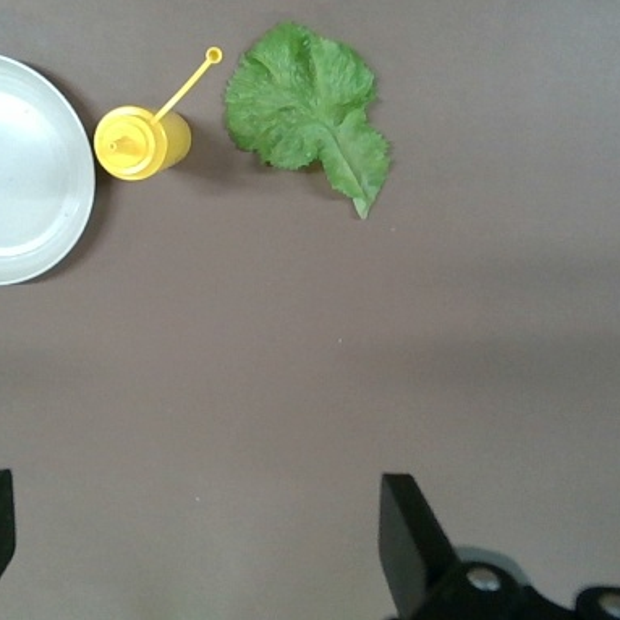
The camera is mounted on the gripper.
If I nudge the yellow squeeze bottle near (x=140, y=143) closer to the lettuce leaf near (x=301, y=88), which way does it travel in the photo, left or right? Answer: Right.
Trimming the picture from its right side, which would disappear sooner: the lettuce leaf near (x=301, y=88) or the yellow squeeze bottle near (x=140, y=143)? Answer: The lettuce leaf.
